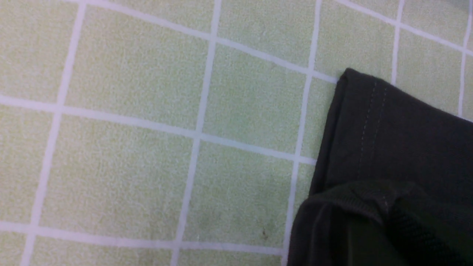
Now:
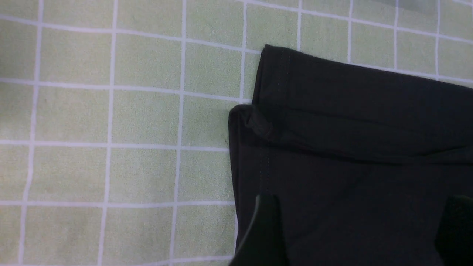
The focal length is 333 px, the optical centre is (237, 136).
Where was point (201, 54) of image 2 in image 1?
[239, 70]
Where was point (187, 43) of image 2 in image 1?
[218, 46]
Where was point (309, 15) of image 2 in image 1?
[411, 34]
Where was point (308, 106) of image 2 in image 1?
[402, 181]
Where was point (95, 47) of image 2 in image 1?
[39, 25]
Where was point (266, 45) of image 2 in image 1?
[348, 69]
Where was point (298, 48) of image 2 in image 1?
[393, 82]
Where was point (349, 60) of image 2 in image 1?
[460, 113]
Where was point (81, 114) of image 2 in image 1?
out of view
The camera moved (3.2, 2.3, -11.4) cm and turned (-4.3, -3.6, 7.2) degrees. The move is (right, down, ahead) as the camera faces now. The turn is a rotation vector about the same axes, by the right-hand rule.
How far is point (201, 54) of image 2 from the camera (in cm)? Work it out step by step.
Match in image 1: (239, 70)
Lens distortion: small
Corrected for the turn = (239, 70) rotated by (4.3, 3.6, -7.2) degrees = (250, 42)
Disparity in x = 250 - 201 = 49 px
Pixels from centre = 250 - 237 = 13 px
Depth = (focal length * move right - pixels from centre * move ahead) / disparity = (333 * 3.2 - 13 * (-11.4)) / 49 = (1065.6 - (-148.2)) / 49 = 1213.8 / 49 = 24.8 cm
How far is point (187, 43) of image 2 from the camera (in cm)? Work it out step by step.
Match in image 1: (218, 46)
Lens distortion: small
Corrected for the turn = (218, 46) rotated by (4.3, 3.6, -7.2) degrees = (226, 21)
Disparity in x = 226 - 187 = 39 px
Pixels from centre = 226 - 237 = -11 px
Depth = (focal length * move right - pixels from centre * move ahead) / disparity = (333 * 3.2 - (-11) * (-11.4)) / 39 = (1065.6 - 125.4) / 39 = 940.2 / 39 = 24.1 cm
